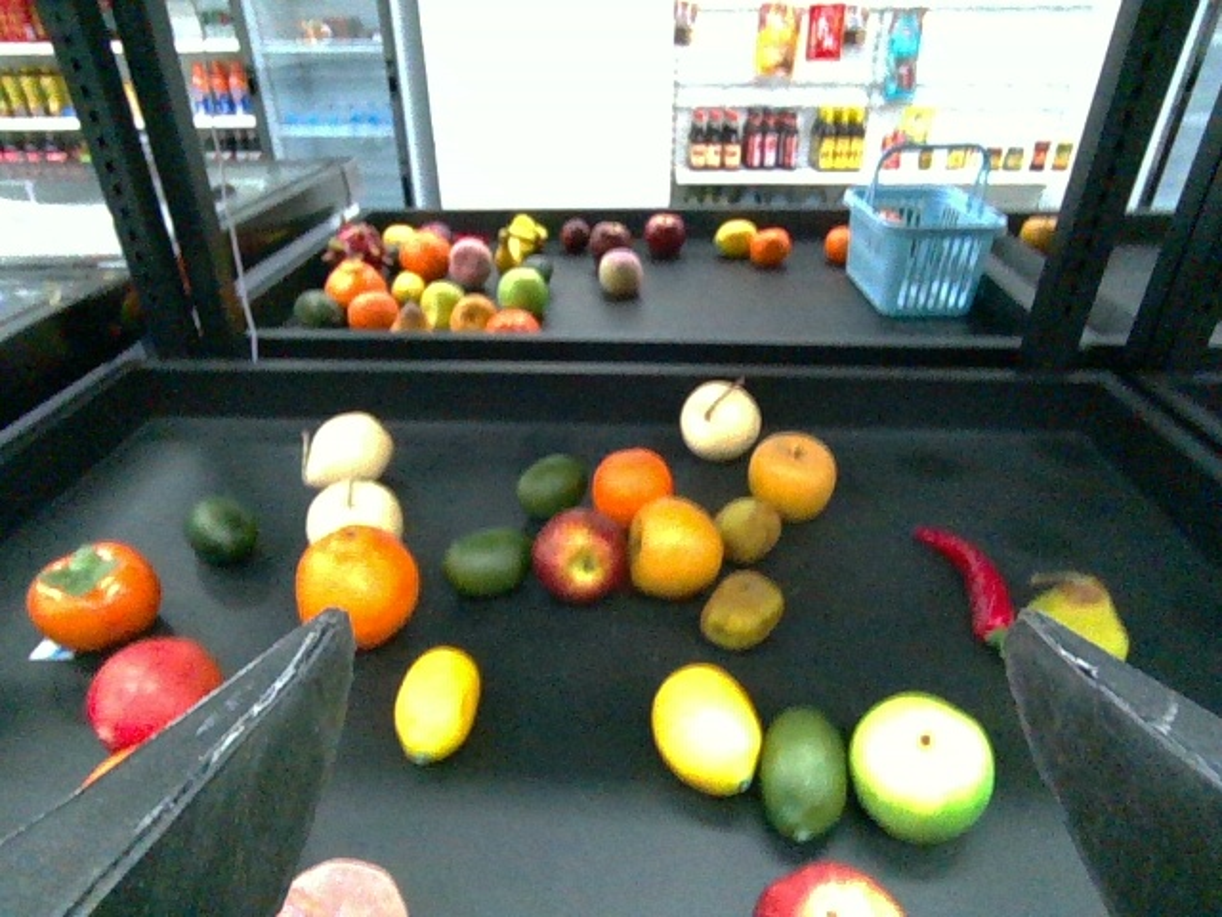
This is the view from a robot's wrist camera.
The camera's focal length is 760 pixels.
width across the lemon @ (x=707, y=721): 0.07 m.
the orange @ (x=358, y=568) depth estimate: 0.62 m.
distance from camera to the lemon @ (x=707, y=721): 0.52 m.
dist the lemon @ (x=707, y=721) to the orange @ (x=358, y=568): 0.30 m.
